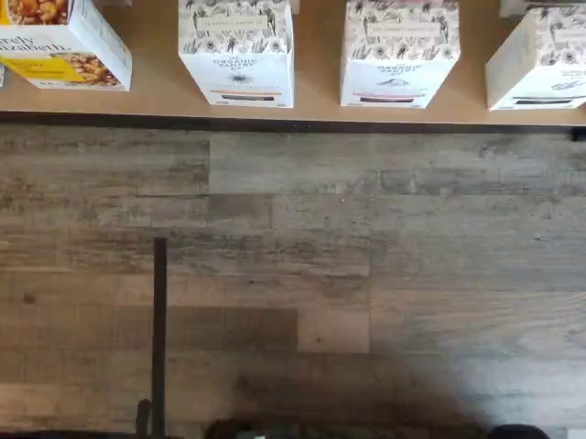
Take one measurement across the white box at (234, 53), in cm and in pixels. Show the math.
Physical size ≈ 12.4 cm
Endpoints: (179, 53), (293, 53)
Size in pixels = 293 - 179 = 114 px
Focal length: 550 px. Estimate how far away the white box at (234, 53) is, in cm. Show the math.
Distance from the camera = focal length × physical size / size in pixels = 550 × 12.4 / 114 = 59.8 cm
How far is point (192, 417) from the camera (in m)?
0.812
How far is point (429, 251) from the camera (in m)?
0.823
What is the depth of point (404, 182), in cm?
83.5
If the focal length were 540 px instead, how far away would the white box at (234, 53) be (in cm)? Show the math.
Distance from the camera = focal length × physical size / size in pixels = 540 × 12.4 / 114 = 58.7 cm
